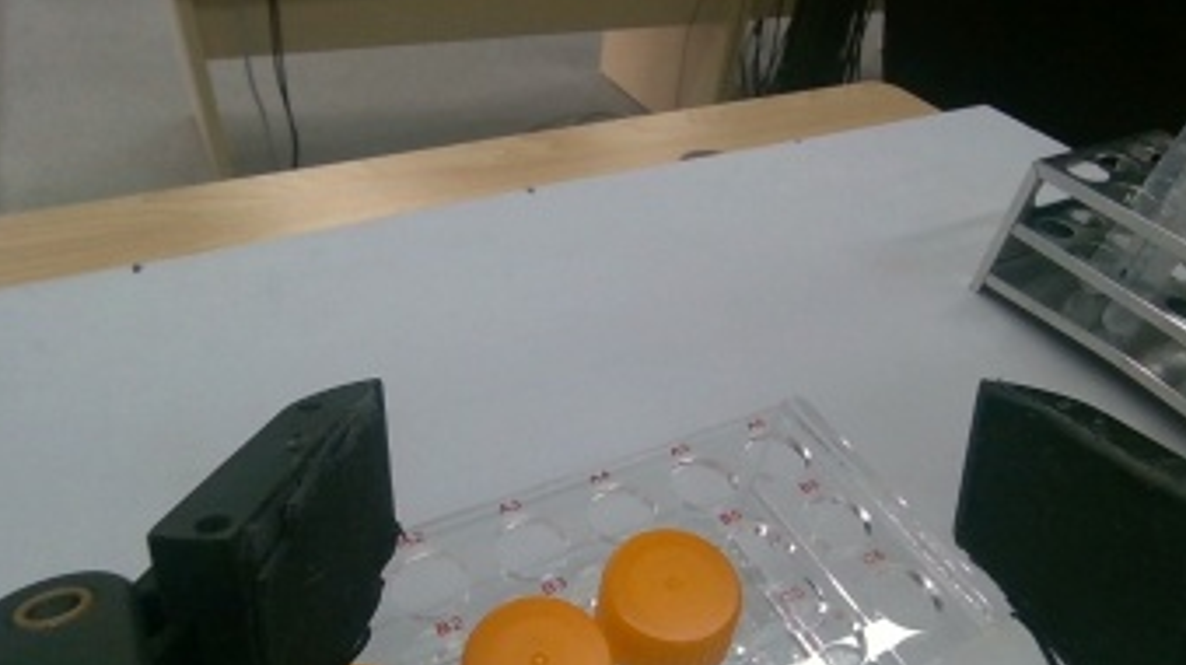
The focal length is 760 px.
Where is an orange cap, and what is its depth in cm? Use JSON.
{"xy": [673, 586], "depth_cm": 11.0}
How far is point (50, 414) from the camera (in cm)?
27.6
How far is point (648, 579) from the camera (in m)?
0.110
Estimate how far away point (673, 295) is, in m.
0.369
